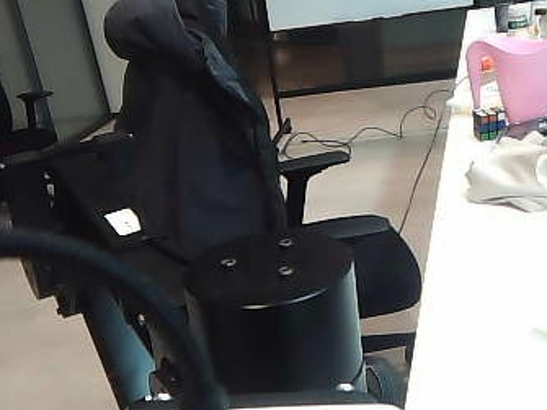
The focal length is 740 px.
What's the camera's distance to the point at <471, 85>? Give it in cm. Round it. 174cm
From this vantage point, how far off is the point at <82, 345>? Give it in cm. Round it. 272cm
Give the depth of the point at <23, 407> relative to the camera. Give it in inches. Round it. 94in
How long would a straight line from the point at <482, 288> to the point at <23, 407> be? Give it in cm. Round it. 187cm
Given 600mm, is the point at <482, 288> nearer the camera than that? No
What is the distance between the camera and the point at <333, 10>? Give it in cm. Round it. 404cm
